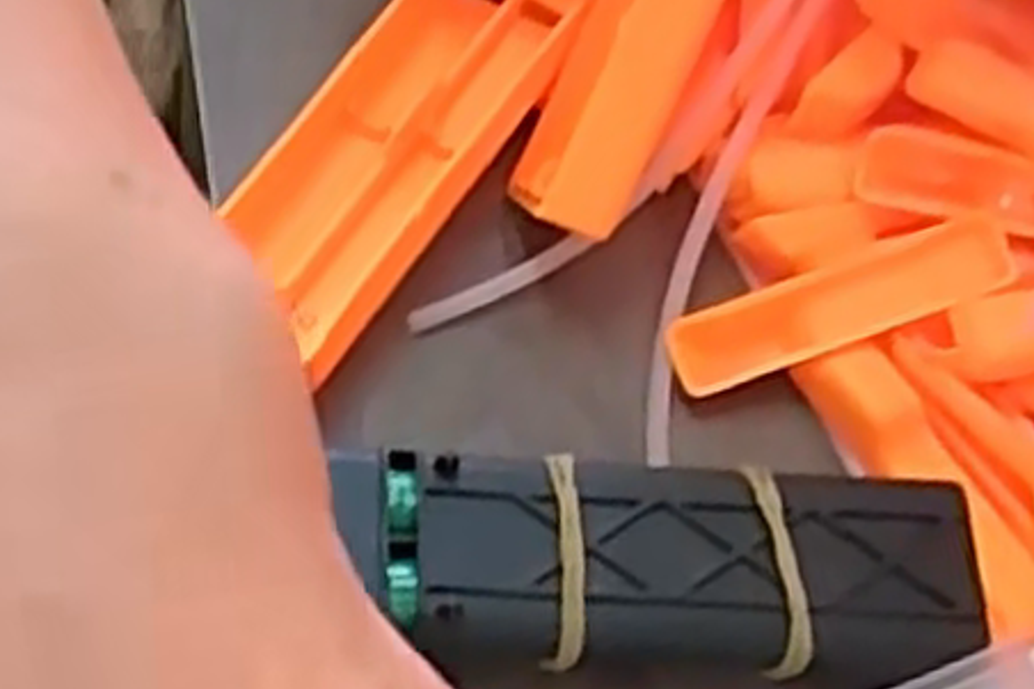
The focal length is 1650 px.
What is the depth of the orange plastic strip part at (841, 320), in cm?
29.6
